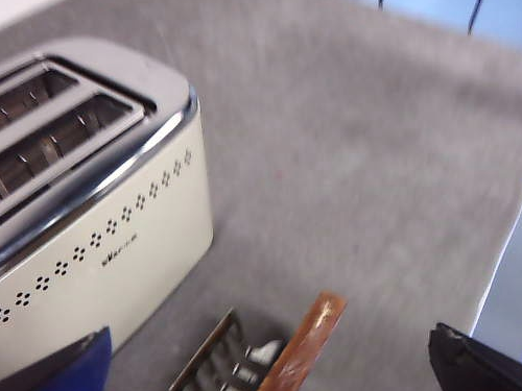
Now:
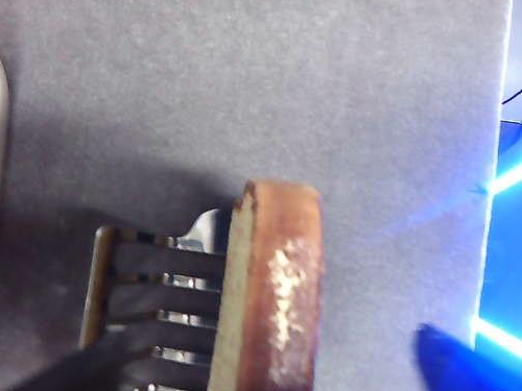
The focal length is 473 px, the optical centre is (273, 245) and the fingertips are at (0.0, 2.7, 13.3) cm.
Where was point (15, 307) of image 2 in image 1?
[146, 346]
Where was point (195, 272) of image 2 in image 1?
[254, 369]
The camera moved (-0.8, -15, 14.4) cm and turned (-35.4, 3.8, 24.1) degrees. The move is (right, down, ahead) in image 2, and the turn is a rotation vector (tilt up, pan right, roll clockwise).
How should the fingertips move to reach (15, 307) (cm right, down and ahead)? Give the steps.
Same point in image 1: (146, 346)
Lens distortion: small
With the camera's turn undone = (146, 346) rotated by (35.4, -3.8, -24.1) degrees = (99, 105)
Shift in y = 105 - 307 = -202 px
Pixels from centre = 105 - 245 = -140 px
Depth = (focal length * move down - pixels from centre * move ahead) / shift = (473 * (-15) - (-140) * 14.4) / (-202) = (-7095 - (-2016)) / (-202) = -5079 / (-202) = 25.1 cm
Right of the camera = (x - centre x) * depth / focal length = (15 - 273) * 25.1 / 473 = -13.7 cm
Down from the camera = (y - centre y) * depth / focal length = (307 - 245) * 25.1 / 473 = 3.3 cm
Offset = (right, down, depth) - fingertips = (-13.7, 3.3, 25.1) - (0.0, 2.7, 13.3) = (-13.7, 0.6, 11.8) cm
Between the fingers? no
